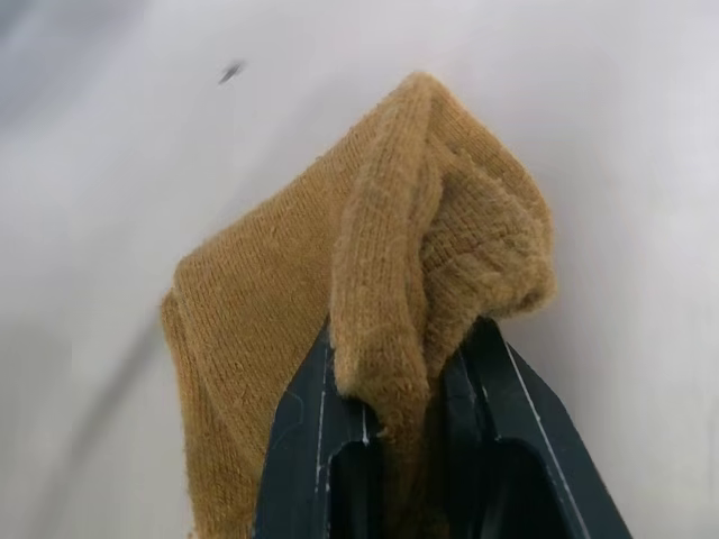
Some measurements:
Seen from the camera, the mustard sock at pixel (371, 282) lies at a depth of 6.4cm.
distance from the mustard sock at pixel (371, 282) to point (613, 350) is roughly 5.6cm
The camera's distance to point (355, 134) comes out to 10.0cm.
Looking at point (546, 401) and point (619, 339), the camera sits closer to point (546, 401).
From where the picture was taken, point (648, 264) is about 9.4cm away.
From where the picture was taken, point (480, 158) is about 8.6cm away.
Measured point to point, point (619, 339) and point (480, 158) are 4.6cm apart.
